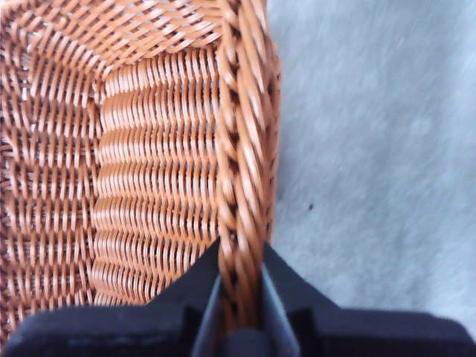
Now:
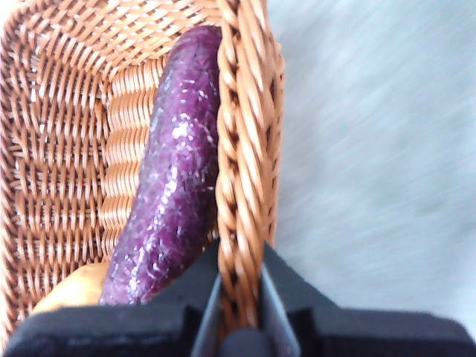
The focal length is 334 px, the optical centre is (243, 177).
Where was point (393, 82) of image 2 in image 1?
hidden
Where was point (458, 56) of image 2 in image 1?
[297, 73]
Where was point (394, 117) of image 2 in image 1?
hidden
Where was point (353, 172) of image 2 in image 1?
hidden
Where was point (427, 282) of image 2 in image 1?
hidden
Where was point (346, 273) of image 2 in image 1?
hidden
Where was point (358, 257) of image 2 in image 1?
hidden
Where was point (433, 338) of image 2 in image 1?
on the gripper
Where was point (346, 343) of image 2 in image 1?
on the gripper
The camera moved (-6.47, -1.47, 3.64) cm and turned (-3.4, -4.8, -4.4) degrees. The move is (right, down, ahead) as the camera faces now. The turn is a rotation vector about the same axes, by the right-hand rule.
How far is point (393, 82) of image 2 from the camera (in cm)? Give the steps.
Same point in image 1: hidden, so can't triangulate
Estimated depth ~ 22.4 cm
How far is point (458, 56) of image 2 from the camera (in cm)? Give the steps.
Same point in image 1: (297, 73)
Lens distortion: small
With the camera's turn undone = (297, 73) rotated by (3.4, 4.8, 4.4) degrees = (337, 54)
Disparity in x = 337 - 458 = -121 px
Pixels from centre = 337 - 243 = 94 px
Depth = (focal length * move right - pixels from centre * move ahead) / disparity = (334 * (-6.47) - 94 * 3.64) / (-121) = (-2160.98 - 342.16) / (-121) = -2503.14 / (-121) = 20.7 cm
